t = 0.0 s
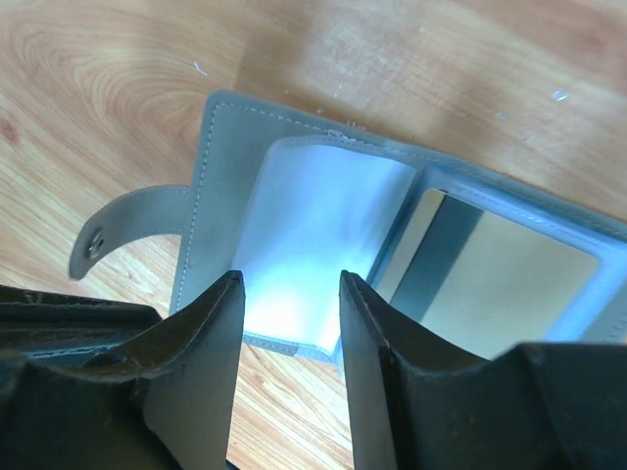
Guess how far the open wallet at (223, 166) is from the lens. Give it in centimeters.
14.1
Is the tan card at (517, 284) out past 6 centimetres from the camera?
Yes
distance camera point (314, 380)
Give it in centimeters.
20.5
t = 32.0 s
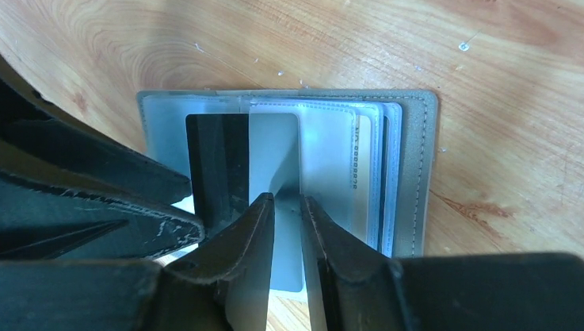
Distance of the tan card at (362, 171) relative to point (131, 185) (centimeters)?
11.4
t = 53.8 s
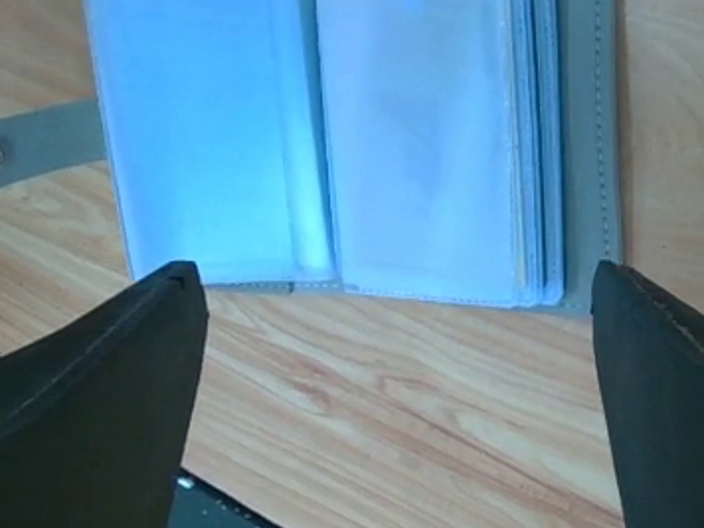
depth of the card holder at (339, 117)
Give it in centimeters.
22.8
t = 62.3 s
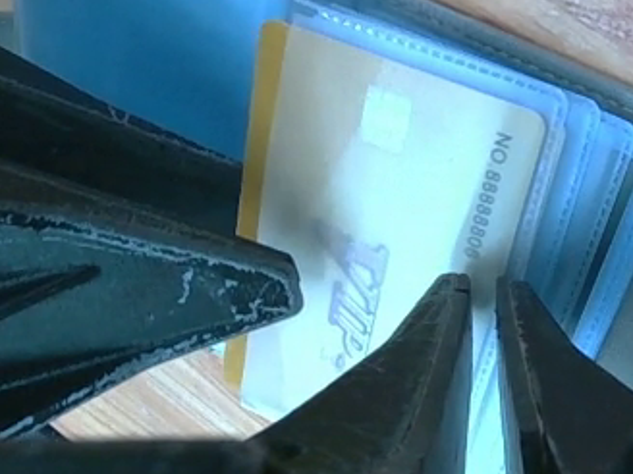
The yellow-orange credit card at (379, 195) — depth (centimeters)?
14.9
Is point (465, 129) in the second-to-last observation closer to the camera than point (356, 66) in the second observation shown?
No
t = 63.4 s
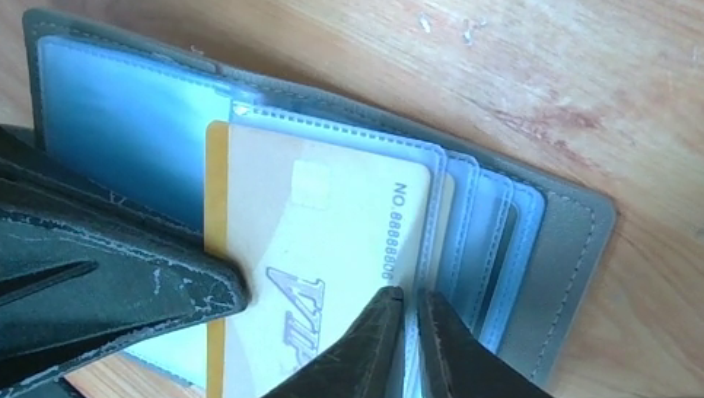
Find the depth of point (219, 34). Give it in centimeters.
17.7
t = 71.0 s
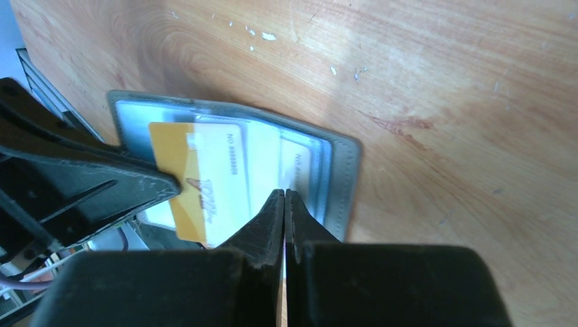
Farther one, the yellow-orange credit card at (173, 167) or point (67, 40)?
point (67, 40)
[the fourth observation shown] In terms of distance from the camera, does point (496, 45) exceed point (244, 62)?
No
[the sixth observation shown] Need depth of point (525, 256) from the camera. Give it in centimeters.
9.8
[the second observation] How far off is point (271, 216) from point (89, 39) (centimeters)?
18.8
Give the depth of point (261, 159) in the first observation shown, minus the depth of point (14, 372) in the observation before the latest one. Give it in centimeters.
-2.4
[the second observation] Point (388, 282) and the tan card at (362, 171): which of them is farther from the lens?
tan card at (362, 171)
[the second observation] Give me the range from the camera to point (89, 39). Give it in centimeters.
22.5
